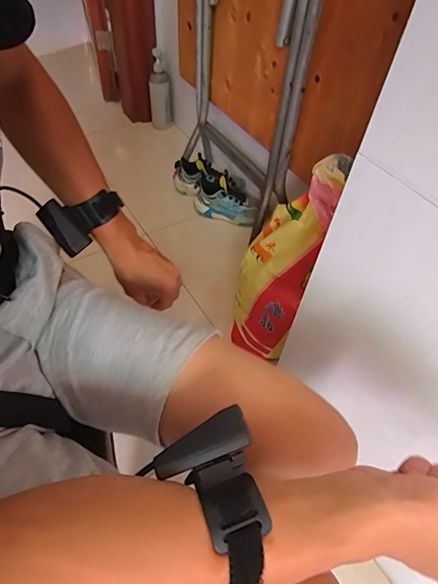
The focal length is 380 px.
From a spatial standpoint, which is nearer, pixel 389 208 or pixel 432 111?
pixel 389 208

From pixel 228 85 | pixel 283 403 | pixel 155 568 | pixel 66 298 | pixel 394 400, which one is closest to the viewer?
pixel 155 568

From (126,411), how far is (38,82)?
1.205ft

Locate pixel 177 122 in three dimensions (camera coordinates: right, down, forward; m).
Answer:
(-0.152, -0.619, 1.404)

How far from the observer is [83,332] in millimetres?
397

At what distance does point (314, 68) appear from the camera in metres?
0.75

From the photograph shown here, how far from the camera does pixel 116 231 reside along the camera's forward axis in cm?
51.6

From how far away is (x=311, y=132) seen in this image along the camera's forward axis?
2.617ft

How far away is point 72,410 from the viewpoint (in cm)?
41.7

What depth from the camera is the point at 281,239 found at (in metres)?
0.73

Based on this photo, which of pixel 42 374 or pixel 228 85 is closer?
pixel 42 374

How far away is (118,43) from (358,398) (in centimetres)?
143.6

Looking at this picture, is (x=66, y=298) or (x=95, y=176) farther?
(x=95, y=176)

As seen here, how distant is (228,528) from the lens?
21.9 centimetres

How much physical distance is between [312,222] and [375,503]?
0.50 m

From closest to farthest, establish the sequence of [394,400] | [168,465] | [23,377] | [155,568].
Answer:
[155,568] → [168,465] → [23,377] → [394,400]

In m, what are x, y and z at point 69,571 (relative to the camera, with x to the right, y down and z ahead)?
(-0.076, 0.142, 0.194)

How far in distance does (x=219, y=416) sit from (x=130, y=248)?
0.32m

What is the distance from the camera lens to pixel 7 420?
0.35 m

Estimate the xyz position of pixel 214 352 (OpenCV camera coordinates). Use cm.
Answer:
(-0.5, 5.8, 37.1)

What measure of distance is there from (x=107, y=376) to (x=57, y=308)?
0.10 m

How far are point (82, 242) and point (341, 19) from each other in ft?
1.93

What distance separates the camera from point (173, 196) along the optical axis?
1.91 metres
